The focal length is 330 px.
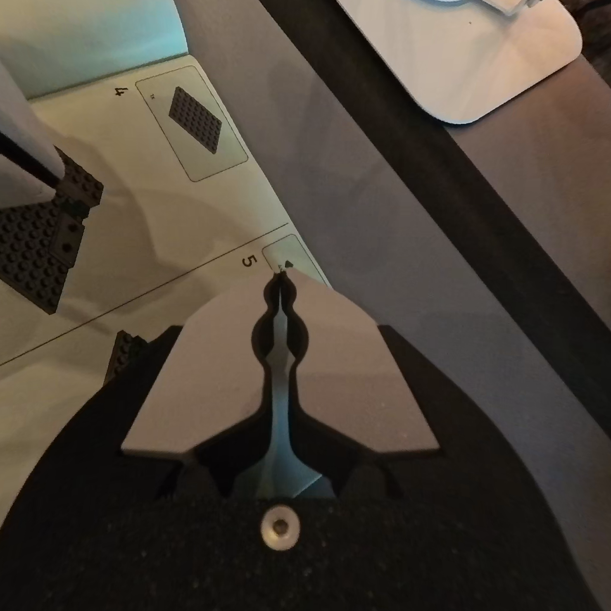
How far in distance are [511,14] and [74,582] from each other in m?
0.334

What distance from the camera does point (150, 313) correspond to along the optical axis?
5.10 inches

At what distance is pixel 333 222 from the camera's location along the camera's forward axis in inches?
6.46

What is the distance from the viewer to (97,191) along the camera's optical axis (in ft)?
0.432

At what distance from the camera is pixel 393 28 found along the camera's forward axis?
0.199m

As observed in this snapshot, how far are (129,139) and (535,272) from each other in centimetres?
21.7

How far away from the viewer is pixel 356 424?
0.070 m

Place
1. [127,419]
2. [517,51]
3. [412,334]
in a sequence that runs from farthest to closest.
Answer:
[517,51] > [412,334] > [127,419]

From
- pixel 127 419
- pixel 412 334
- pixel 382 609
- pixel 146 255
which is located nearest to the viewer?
pixel 382 609

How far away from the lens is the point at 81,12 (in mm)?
129

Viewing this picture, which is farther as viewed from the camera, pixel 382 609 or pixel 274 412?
pixel 274 412

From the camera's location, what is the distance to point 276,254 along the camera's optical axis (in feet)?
0.493

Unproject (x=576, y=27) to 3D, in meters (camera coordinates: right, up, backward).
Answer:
(0.192, 0.200, -0.247)

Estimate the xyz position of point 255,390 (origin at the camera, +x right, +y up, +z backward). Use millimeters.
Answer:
(-12, -19, -76)

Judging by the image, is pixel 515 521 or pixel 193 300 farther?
pixel 193 300

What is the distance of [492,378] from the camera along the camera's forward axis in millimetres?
171

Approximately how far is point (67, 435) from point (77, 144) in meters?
0.127

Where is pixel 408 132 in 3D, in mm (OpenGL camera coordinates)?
(57, 98, -190)

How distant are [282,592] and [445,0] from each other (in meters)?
0.298

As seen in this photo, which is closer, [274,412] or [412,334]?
[274,412]

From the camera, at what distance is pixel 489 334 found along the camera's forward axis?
17.6cm

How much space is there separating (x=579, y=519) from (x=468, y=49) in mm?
265

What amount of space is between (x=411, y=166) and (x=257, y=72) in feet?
0.316
